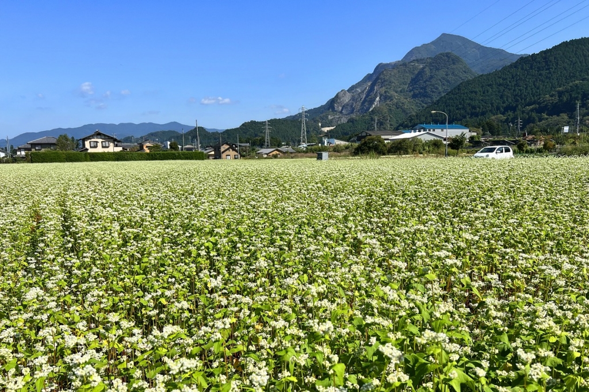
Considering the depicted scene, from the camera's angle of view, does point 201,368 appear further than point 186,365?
Yes

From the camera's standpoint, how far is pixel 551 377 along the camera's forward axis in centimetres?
259

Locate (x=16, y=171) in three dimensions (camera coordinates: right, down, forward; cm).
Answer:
(-2396, -211, 3080)

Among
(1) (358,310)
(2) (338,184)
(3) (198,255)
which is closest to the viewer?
(1) (358,310)

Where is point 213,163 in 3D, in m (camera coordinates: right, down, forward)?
(-9.87, -3.94, 43.25)

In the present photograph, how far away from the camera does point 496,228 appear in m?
7.00

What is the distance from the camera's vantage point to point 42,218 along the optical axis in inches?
401

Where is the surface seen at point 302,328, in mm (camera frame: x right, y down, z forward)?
(94, 1488, 4004)

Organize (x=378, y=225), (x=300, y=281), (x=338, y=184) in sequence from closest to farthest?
(x=300, y=281) < (x=378, y=225) < (x=338, y=184)

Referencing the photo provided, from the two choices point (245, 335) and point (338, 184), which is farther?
point (338, 184)

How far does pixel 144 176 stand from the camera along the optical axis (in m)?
21.9

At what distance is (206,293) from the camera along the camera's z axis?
5137 mm

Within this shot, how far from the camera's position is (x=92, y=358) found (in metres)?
2.99

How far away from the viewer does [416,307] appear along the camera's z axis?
12.1 feet

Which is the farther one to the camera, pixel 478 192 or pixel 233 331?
pixel 478 192

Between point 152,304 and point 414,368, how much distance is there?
132 inches

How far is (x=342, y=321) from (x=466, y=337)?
3.95 ft

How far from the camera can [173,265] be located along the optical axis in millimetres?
5816

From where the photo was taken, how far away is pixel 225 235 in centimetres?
725

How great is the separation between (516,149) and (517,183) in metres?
47.9

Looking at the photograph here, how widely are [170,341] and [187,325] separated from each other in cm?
118

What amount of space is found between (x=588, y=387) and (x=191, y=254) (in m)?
5.68

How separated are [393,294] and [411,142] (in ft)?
179
